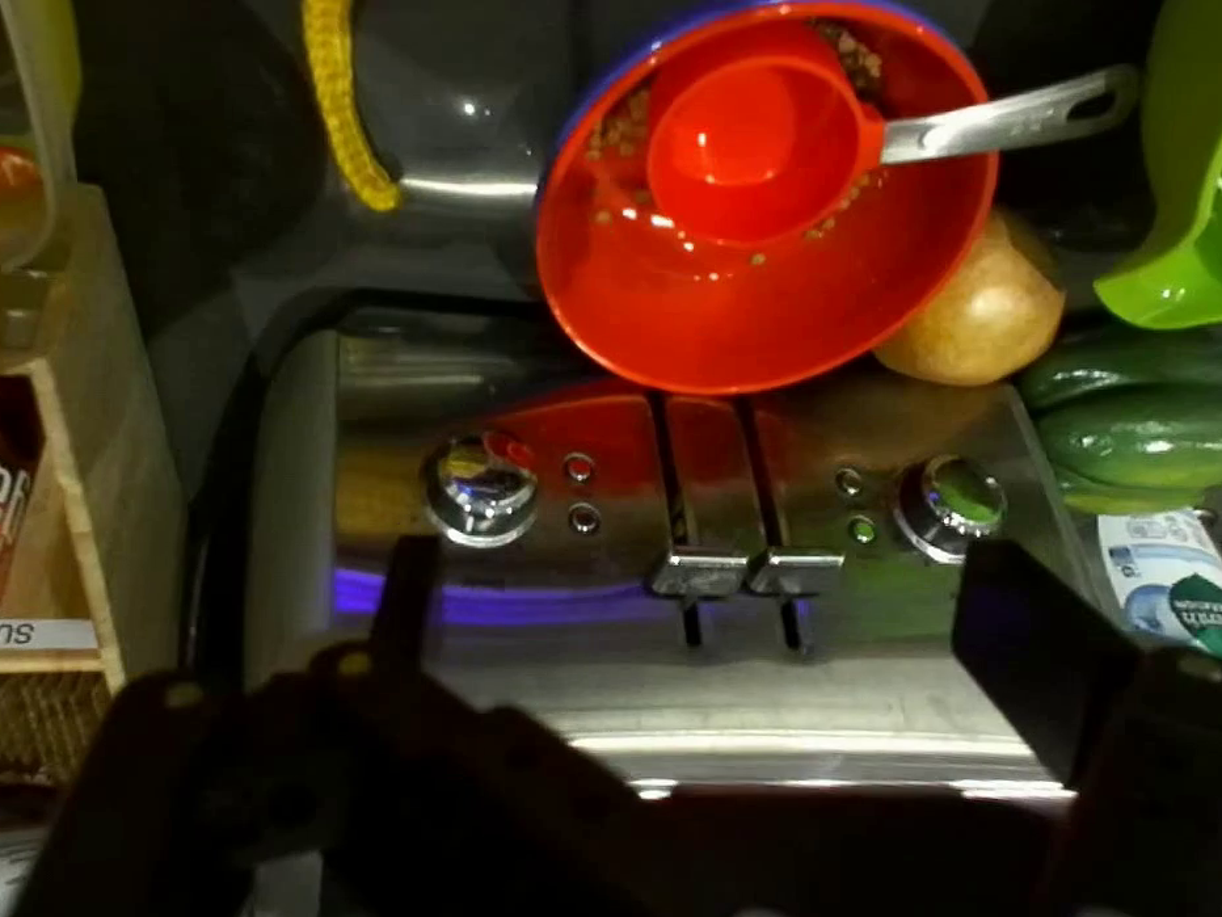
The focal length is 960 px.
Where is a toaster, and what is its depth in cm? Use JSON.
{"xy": [605, 663], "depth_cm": 28.4}
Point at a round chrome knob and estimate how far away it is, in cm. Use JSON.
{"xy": [481, 488], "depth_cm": 28.9}
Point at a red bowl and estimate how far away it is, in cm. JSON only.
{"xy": [737, 320], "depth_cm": 34.4}
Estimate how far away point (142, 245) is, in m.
0.336
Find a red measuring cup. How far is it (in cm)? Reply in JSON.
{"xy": [737, 144], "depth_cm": 30.3}
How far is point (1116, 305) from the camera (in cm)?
29.5
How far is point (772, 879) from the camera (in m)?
0.077
